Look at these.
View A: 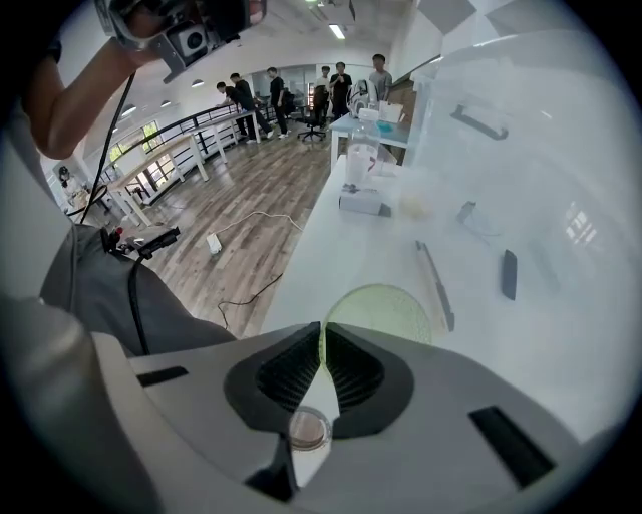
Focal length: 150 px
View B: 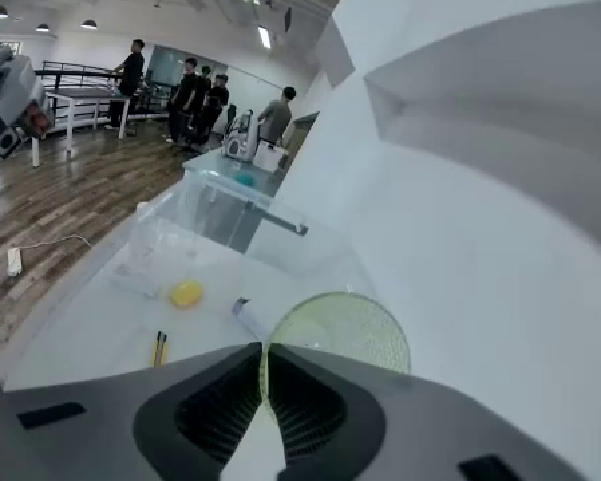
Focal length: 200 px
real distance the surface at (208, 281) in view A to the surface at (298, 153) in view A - 2530 millimeters.
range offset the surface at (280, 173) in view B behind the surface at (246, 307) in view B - 1497 millimeters.
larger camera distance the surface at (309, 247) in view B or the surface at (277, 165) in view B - The surface at (277, 165) in view B.
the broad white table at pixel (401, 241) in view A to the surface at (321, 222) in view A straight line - 173 millimeters.
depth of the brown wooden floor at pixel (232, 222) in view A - 1440 millimeters.
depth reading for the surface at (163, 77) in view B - 3607 millimeters.
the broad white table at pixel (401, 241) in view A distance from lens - 292 millimeters.
